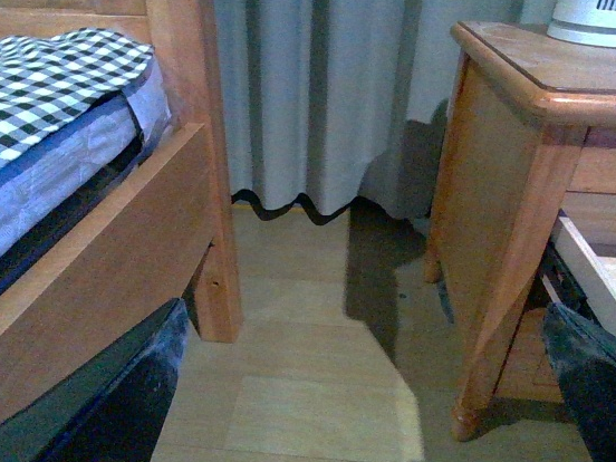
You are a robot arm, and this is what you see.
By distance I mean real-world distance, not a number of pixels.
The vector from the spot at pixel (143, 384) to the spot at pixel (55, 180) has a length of 293 mm.
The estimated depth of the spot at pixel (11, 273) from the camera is 291 mm.
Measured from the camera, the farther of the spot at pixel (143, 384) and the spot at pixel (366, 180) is the spot at pixel (366, 180).
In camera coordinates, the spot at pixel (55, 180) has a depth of 325 mm.
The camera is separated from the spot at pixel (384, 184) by 1042 mm.
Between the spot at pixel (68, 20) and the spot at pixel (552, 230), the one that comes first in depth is the spot at pixel (552, 230).
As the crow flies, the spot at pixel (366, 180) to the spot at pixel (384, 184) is 51 mm.
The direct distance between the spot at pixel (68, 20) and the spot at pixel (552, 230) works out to 556 mm.
